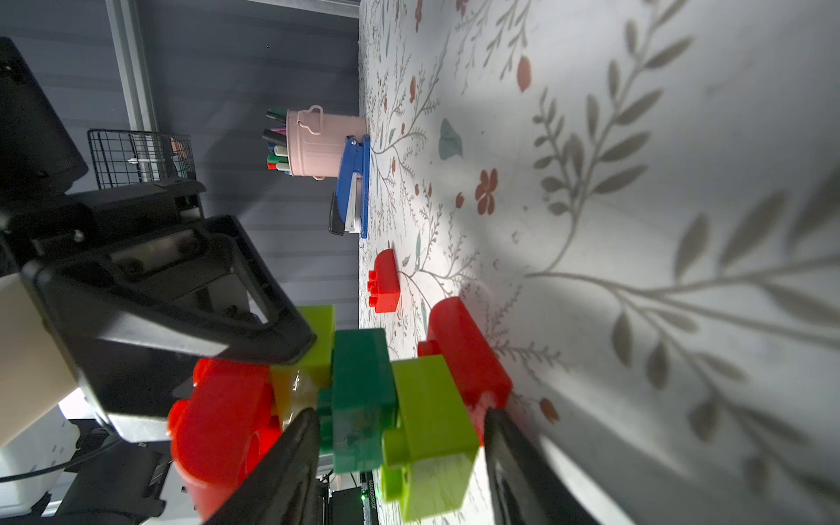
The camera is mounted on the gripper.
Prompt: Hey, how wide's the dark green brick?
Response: 0.8 in

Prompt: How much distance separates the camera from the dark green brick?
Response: 3.7 in

